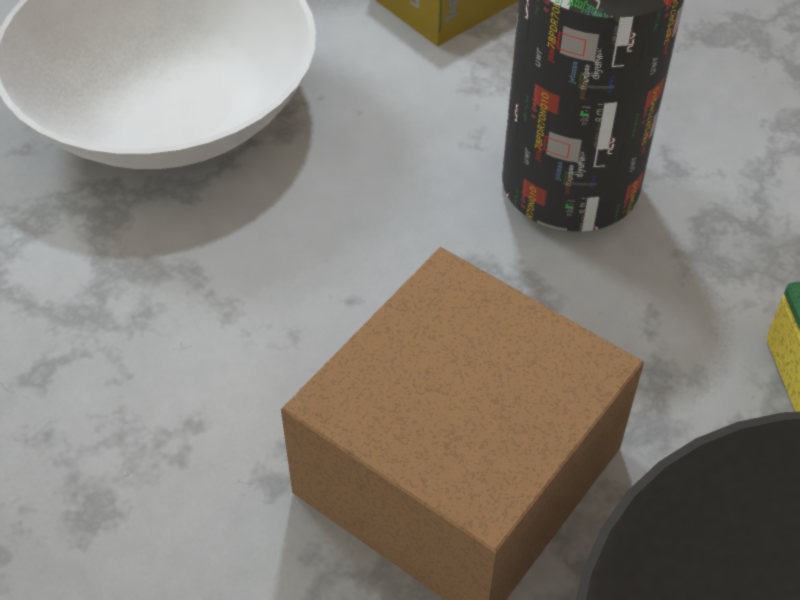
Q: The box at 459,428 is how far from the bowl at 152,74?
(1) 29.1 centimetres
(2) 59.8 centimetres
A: (1)
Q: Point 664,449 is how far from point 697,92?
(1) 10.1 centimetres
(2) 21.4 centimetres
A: (2)
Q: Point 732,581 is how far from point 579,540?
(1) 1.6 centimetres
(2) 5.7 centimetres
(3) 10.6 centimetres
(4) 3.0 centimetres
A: (2)
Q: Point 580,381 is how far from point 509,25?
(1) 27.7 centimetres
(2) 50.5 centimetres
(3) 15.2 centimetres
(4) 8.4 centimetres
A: (1)
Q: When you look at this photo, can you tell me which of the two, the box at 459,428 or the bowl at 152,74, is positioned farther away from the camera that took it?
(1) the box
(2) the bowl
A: (2)
